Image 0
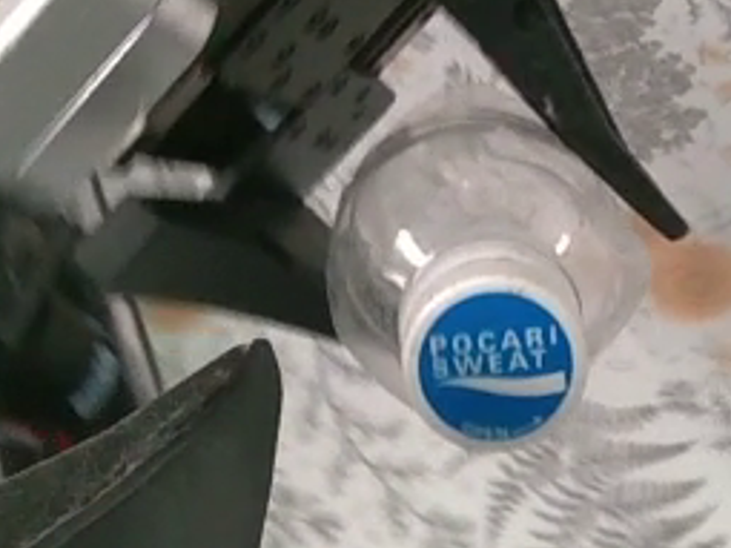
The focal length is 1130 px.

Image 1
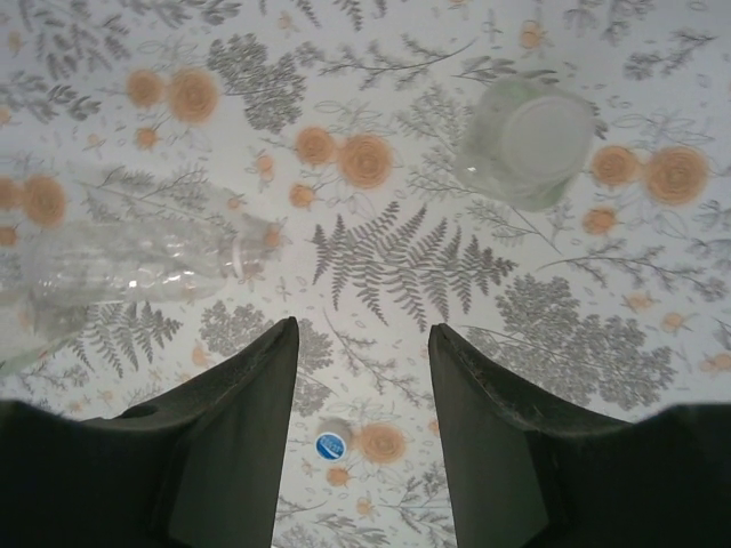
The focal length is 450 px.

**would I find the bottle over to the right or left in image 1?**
left

